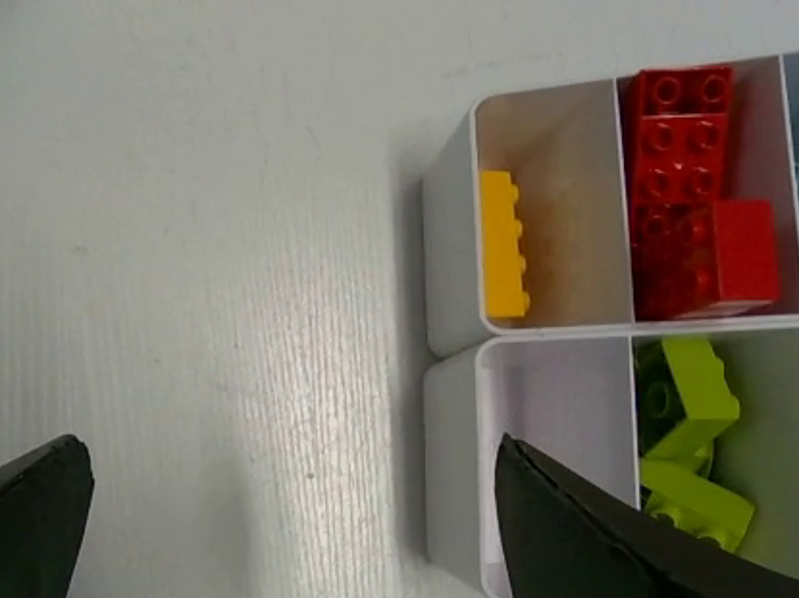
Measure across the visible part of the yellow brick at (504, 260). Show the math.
Real size ≈ 6.4 cm
Edges: (498, 171), (508, 318)
Apparent size = √((508 - 498)² + (318 - 171)²) = 147 px
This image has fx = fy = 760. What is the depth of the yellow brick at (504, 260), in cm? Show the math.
Depth = focal length × real size / apparent size = 760 × 6.4 / 147 = 33.1 cm
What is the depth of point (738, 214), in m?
0.228
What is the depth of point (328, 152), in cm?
34.9
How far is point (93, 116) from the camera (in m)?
0.333
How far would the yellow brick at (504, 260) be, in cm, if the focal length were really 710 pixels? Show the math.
Depth = focal length × real size / apparent size = 710 × 6.4 / 147 = 30.9 cm
